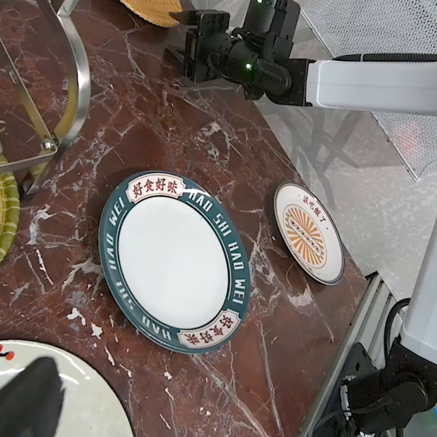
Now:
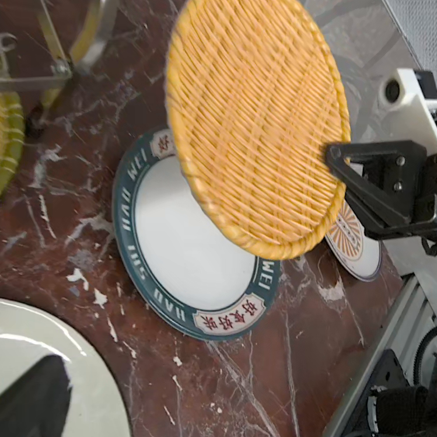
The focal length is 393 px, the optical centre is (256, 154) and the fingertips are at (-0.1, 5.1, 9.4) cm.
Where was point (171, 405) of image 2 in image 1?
[166, 413]
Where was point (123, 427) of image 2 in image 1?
[128, 434]
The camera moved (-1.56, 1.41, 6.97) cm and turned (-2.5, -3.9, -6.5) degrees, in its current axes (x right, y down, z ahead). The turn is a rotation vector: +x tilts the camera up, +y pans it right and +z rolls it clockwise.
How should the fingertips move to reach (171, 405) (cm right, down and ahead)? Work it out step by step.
In image 1: (166, 413)
Lens distortion: small, but non-square pixels can throw off triangulation
Estimated depth ≈ 30.4 cm
Right of the camera ≈ -6.6 cm
Down from the camera ≈ 18.2 cm
From the fingertips = (right, down, depth) − fingertips = (-6.6, 18.2, 30.4) − (-0.1, 5.1, 9.4) = (-6.5, 13.1, 21.0) cm
Between the fingers? no
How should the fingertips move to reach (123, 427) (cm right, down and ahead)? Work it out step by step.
In image 1: (128, 434)
Lens distortion: small, but non-square pixels can throw off triangulation
Estimated depth ≈ 25.4 cm
Right of the camera ≈ -8.6 cm
Down from the camera ≈ 16.5 cm
From the fingertips = (right, down, depth) − fingertips = (-8.6, 16.5, 25.4) − (-0.1, 5.1, 9.4) = (-8.5, 11.4, 16.0) cm
Between the fingers? no
